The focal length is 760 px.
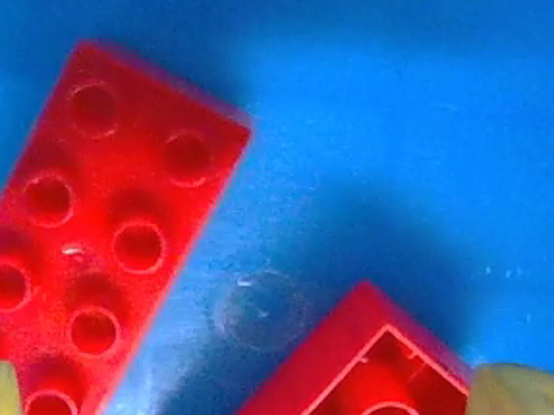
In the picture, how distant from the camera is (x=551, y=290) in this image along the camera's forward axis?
0.154 meters

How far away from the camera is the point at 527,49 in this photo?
140mm

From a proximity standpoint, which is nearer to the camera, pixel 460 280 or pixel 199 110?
pixel 199 110

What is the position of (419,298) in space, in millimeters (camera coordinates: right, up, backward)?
(27, -17, -152)

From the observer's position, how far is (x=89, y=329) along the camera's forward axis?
0.128 m

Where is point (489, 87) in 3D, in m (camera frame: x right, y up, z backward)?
(0.039, 0.022, -0.141)

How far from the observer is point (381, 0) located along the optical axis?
135 mm

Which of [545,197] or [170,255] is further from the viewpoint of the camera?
[545,197]

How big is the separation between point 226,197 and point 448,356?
0.049 metres

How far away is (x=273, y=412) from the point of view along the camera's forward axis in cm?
14.1

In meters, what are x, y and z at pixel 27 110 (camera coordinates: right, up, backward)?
(-0.045, 0.017, -0.134)

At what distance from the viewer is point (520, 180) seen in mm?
147

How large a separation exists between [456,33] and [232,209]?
0.052 m

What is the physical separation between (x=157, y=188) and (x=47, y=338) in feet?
0.104

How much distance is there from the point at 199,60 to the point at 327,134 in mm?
27

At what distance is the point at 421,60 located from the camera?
139 mm

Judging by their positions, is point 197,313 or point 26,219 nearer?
point 26,219

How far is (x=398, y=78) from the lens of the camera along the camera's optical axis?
0.457 ft

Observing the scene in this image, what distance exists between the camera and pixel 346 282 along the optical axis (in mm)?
149

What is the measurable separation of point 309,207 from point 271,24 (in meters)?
0.035

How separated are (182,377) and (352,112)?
2.41 inches
